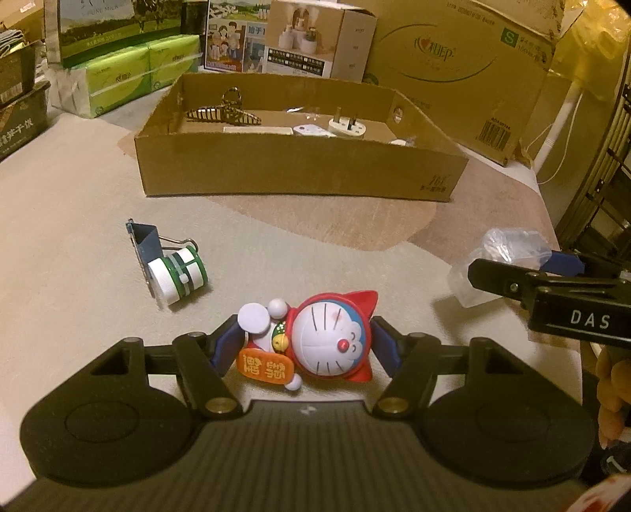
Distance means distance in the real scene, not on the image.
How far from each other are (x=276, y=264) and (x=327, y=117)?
30.1cm

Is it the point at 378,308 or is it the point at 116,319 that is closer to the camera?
the point at 116,319

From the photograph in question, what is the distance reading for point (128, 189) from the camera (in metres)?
0.255

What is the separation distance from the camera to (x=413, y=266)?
9.77 inches

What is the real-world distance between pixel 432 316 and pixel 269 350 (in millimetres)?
142

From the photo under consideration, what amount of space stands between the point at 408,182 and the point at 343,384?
8.50 inches

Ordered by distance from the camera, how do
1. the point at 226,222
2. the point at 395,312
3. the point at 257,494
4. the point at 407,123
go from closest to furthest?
the point at 257,494, the point at 395,312, the point at 226,222, the point at 407,123

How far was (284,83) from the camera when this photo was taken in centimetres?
38.2

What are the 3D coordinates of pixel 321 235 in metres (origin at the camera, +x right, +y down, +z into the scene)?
(0.012, -0.012, 0.254)

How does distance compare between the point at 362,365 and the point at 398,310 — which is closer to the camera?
the point at 362,365

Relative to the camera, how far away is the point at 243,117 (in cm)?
35.9

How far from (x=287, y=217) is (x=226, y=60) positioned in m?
0.488

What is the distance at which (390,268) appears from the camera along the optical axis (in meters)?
0.242

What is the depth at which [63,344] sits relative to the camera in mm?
143

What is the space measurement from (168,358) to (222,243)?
5.95 inches

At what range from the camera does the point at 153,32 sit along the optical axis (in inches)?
15.69

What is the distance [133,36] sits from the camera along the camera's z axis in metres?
0.366

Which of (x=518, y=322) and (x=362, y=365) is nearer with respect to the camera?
(x=362, y=365)

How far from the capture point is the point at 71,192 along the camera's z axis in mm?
239

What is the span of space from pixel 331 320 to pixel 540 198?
0.519 metres

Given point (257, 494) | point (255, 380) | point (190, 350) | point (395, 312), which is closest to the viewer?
point (257, 494)

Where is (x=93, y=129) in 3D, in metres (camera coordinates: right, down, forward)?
(-0.325, -0.182, 0.331)

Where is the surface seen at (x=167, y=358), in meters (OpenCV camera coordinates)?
(-0.047, 0.037, 0.086)
